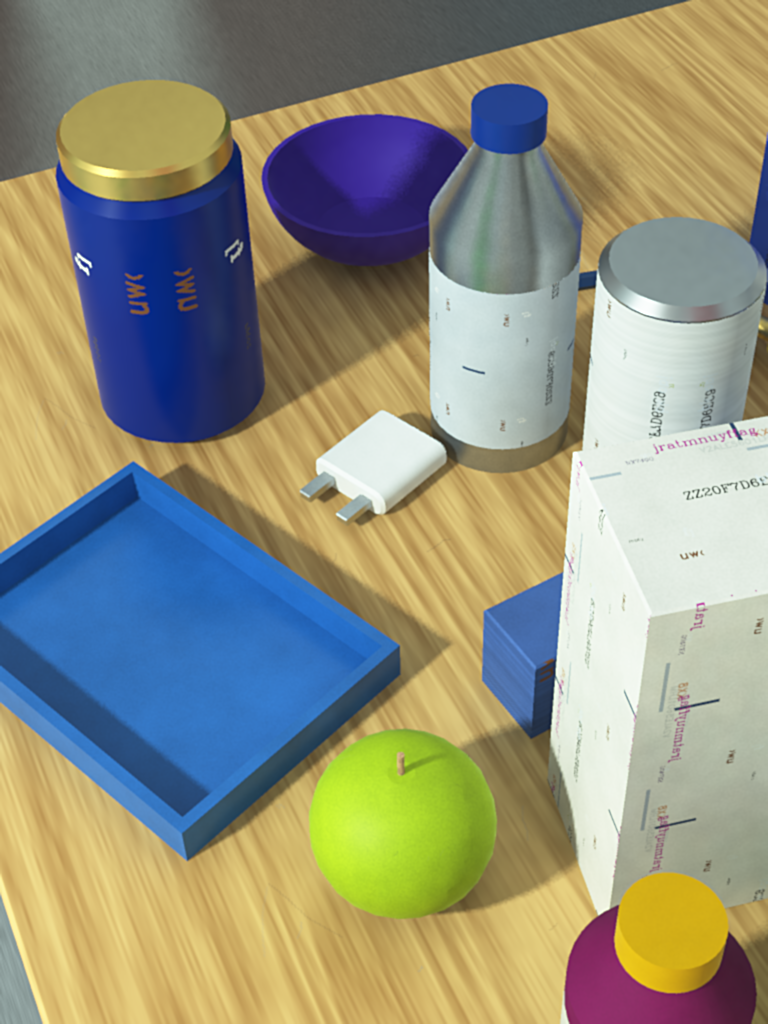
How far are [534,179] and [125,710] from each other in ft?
0.867

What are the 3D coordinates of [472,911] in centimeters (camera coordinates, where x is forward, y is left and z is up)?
(57.9, -3.1, -14.2)

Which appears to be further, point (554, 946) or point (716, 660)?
point (554, 946)

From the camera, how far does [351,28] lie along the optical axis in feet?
7.833

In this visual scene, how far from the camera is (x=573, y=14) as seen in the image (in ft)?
7.871

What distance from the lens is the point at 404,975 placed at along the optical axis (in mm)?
563

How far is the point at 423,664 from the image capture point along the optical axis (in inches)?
25.91

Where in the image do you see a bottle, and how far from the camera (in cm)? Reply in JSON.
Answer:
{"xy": [503, 290], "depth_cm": 66.0}

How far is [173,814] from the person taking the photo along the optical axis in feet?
1.933

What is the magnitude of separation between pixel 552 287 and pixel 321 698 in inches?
7.57

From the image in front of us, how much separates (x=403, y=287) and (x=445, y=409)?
12.8 centimetres

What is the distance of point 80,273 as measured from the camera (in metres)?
0.697

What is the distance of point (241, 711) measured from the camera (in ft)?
2.100

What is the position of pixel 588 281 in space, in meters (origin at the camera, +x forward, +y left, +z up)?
(0.819, -0.103, 0.116)

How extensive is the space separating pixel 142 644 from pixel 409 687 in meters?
0.111

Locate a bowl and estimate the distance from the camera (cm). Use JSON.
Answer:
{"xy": [360, 186], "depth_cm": 87.9}

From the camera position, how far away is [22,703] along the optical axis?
63.0 cm

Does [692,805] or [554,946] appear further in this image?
[554,946]

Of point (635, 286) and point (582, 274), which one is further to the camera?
point (582, 274)
